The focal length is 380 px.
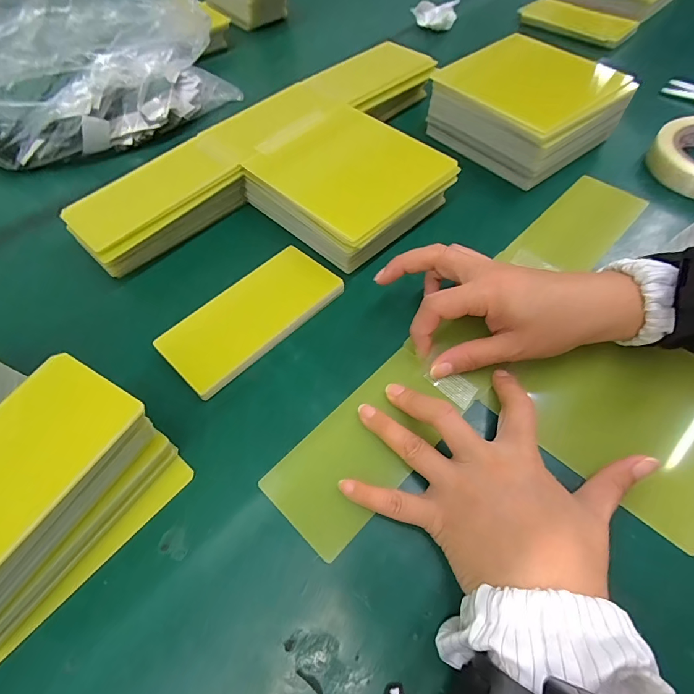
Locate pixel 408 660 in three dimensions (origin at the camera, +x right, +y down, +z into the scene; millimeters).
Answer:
(32, 163, 185)

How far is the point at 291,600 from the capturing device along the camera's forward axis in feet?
0.67

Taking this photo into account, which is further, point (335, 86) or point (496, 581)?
point (335, 86)

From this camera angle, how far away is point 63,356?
0.22 m

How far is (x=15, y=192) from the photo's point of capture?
421 millimetres

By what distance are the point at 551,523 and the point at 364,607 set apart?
109mm

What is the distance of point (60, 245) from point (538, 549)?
17.77 inches

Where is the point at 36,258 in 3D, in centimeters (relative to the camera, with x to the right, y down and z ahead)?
(-28.9, -8.0, 36.2)

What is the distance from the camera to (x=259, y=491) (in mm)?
235

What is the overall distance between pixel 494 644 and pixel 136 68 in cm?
58.3

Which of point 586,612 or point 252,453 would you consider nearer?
point 586,612

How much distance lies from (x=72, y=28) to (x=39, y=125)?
22.1 centimetres

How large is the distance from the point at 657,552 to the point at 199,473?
0.28 meters

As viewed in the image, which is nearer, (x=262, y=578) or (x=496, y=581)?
(x=496, y=581)

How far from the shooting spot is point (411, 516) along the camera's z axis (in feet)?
0.70

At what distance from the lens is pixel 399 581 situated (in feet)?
0.67

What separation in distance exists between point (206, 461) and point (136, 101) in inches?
16.52

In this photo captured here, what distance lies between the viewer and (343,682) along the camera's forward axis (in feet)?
0.59

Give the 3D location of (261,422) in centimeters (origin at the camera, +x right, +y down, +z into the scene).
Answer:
(-5.9, 5.4, 26.0)

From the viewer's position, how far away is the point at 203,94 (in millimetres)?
501

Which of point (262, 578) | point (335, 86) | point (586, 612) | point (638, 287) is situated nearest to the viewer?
point (586, 612)

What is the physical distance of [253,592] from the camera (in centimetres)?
20.7

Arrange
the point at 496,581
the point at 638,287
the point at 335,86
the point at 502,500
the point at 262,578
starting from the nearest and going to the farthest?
the point at 496,581 → the point at 502,500 → the point at 262,578 → the point at 638,287 → the point at 335,86
